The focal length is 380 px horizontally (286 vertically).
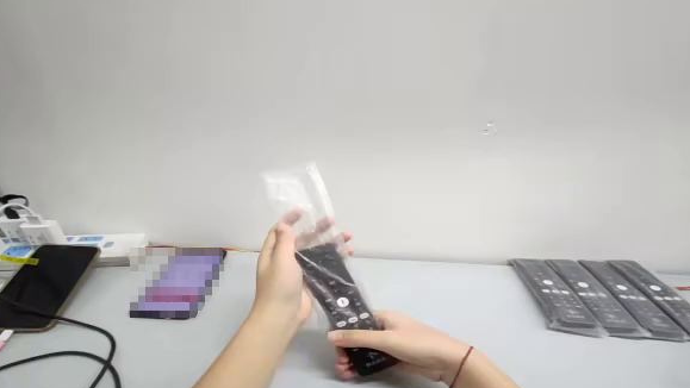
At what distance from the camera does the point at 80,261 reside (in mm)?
511

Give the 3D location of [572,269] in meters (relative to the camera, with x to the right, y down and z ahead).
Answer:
(0.329, 0.147, 0.558)

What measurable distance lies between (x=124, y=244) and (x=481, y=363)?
0.505 metres

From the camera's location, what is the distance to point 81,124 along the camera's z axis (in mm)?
621

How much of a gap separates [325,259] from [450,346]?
0.148 meters

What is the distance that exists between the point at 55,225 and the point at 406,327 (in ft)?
1.620

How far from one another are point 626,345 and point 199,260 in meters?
0.551

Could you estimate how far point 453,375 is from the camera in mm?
310

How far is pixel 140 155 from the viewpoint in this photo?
0.613 metres

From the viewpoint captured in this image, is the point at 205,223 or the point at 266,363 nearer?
the point at 266,363

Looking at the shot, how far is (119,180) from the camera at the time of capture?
0.609 meters

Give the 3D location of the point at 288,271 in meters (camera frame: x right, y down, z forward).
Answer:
(-0.052, 0.093, 0.333)

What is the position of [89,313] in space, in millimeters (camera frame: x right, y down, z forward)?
(-303, 188, 419)

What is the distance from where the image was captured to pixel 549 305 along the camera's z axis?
18.51 inches

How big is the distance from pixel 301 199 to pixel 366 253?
0.270m

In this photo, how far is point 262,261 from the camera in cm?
34.8

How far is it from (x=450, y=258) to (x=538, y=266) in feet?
0.405

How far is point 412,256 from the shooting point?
23.92 inches

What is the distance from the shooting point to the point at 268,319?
0.302 meters
